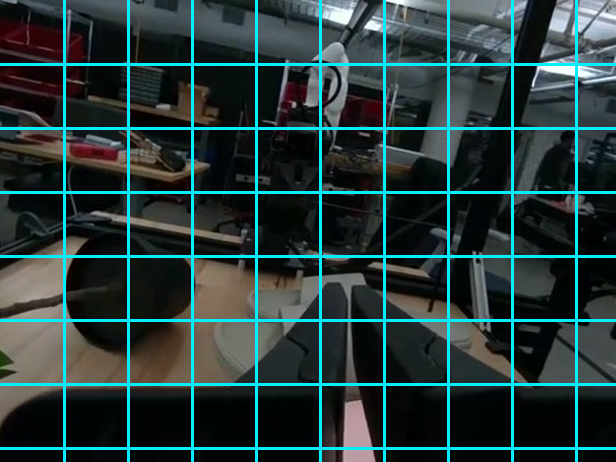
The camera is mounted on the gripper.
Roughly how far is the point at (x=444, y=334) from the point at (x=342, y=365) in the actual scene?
43.0 centimetres.
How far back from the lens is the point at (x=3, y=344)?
41.1 centimetres.
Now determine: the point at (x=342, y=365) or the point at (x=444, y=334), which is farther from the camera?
The point at (x=444, y=334).
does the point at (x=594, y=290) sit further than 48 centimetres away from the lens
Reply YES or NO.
YES.
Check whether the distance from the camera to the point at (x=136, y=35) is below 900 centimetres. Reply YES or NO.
YES.
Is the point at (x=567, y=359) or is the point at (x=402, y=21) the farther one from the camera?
The point at (x=402, y=21).
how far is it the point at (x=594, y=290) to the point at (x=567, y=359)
242.7 centimetres.
